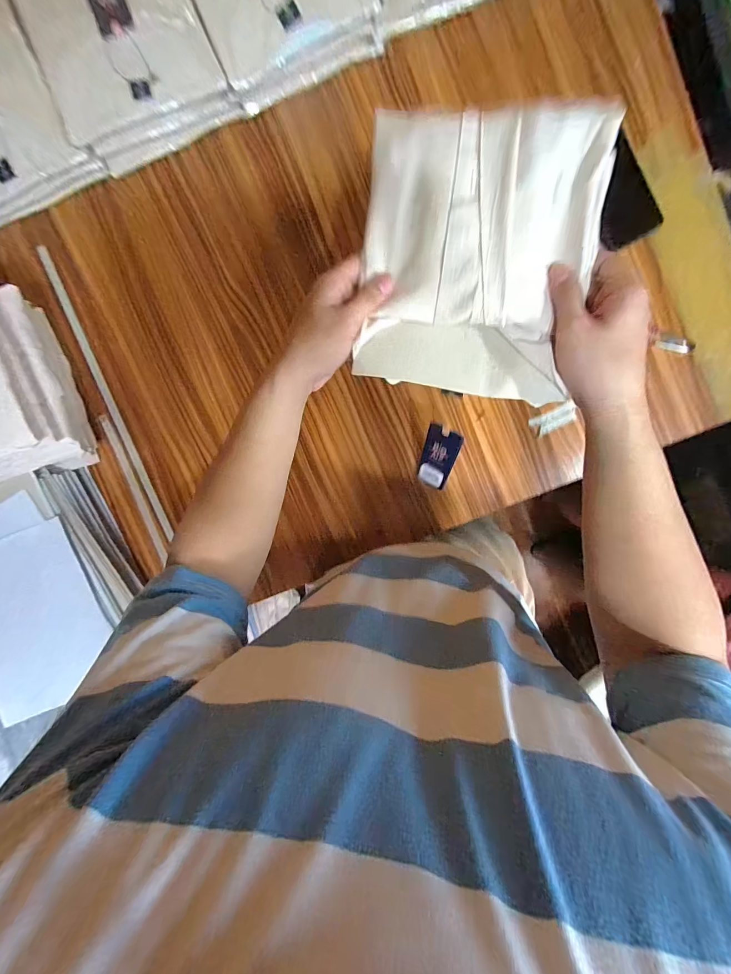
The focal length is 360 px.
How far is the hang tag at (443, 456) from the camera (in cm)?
49.2
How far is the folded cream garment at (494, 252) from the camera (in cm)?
32.3
